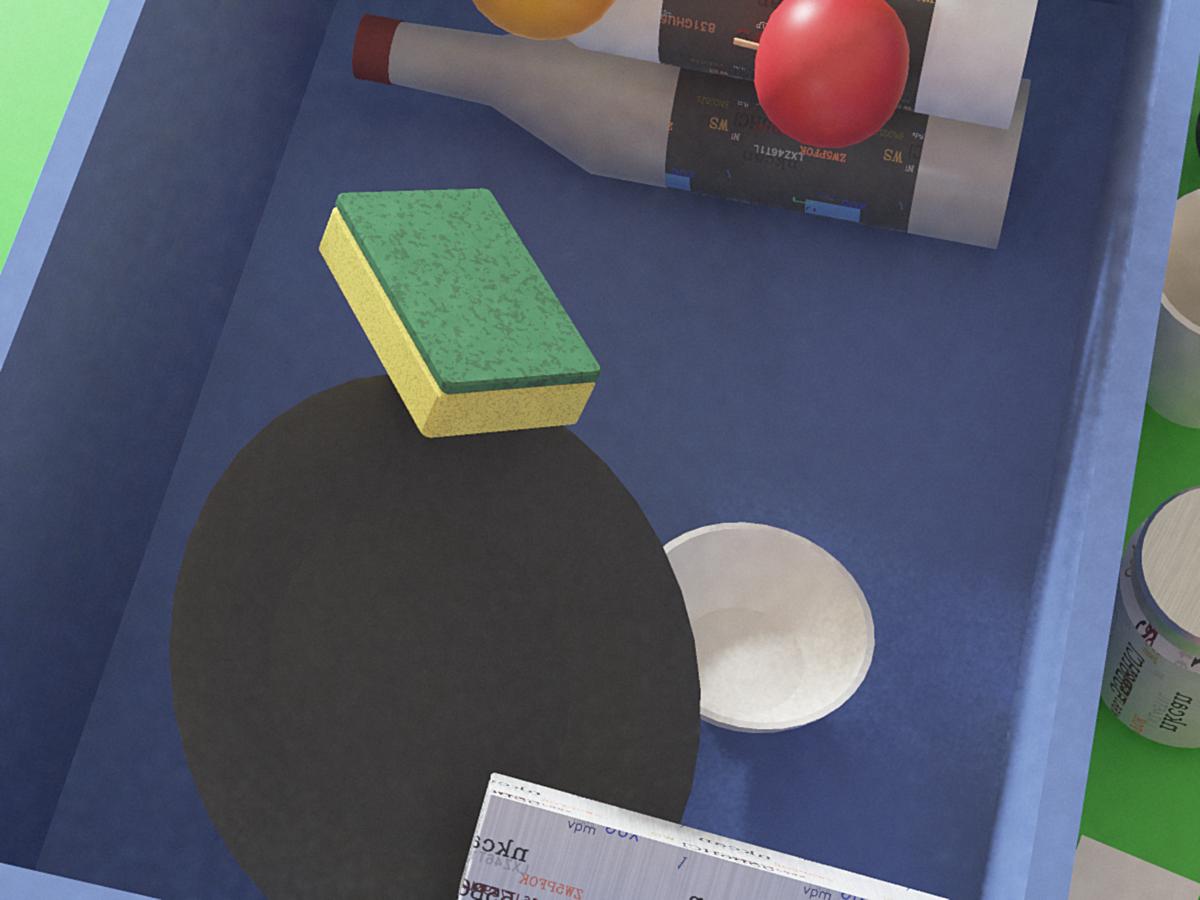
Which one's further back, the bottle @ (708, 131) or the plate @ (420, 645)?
Of the bottle @ (708, 131) and the plate @ (420, 645), the more remote from the camera is the bottle.

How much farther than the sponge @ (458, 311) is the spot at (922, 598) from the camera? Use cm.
Seen from the camera, the spot at (922, 598) lies further off than the sponge @ (458, 311) by about 14.6 centimetres.

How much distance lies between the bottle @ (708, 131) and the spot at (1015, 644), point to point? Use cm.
The real-world distance between the bottle @ (708, 131) and the spot at (1015, 644) is approximately 25.8 centimetres.

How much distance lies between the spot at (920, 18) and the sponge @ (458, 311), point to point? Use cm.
The spot at (920, 18) and the sponge @ (458, 311) sit about 24.4 centimetres from each other.

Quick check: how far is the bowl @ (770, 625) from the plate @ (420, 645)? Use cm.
The straight-line distance between the bowl @ (770, 625) and the plate @ (420, 645) is 17.0 centimetres.

